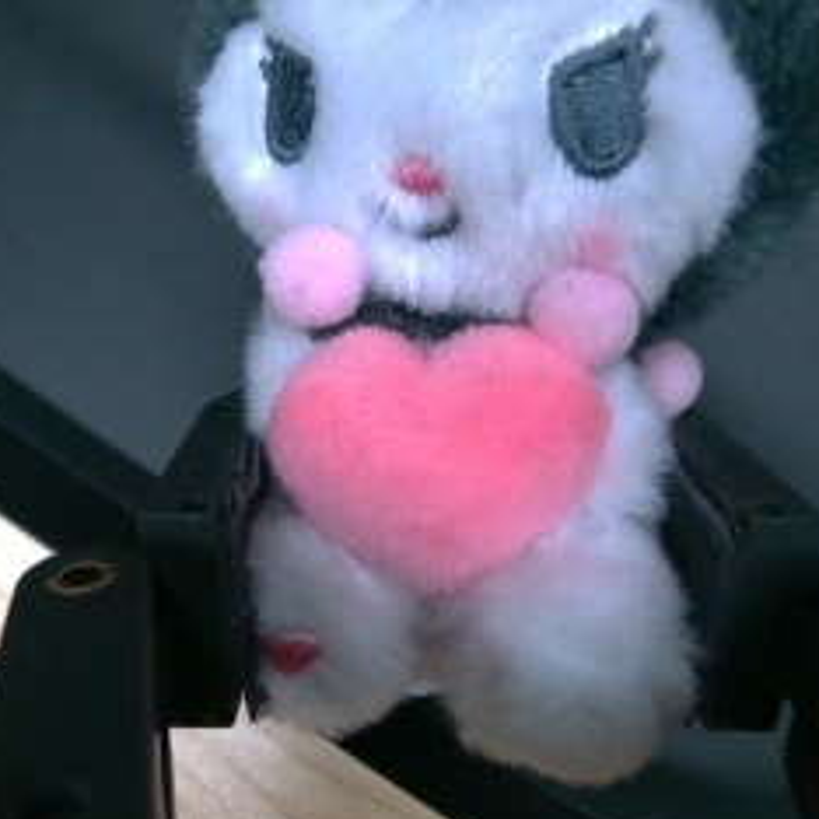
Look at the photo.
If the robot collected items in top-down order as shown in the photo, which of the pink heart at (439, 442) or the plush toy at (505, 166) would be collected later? the pink heart
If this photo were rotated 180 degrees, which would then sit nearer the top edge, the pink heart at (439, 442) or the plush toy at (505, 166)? the pink heart
